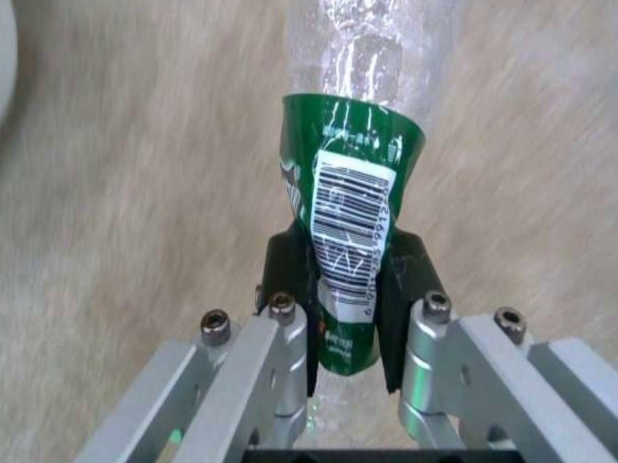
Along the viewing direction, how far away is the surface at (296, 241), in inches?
4.3

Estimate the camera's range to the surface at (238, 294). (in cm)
35.6

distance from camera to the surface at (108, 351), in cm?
33.4

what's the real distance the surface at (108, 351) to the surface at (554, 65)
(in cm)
59.7

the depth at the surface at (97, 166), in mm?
365

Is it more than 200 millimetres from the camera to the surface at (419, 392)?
No.

